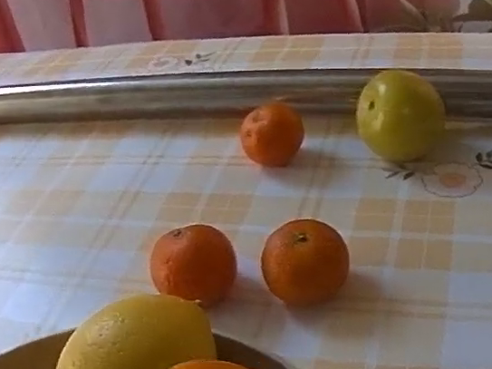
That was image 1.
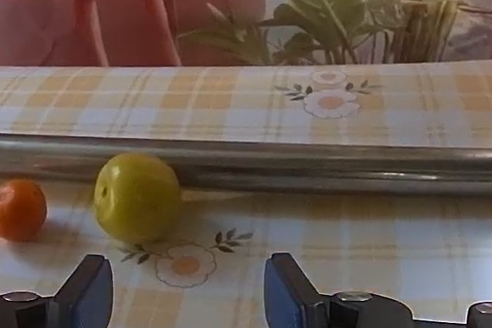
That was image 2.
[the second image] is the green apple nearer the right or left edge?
left
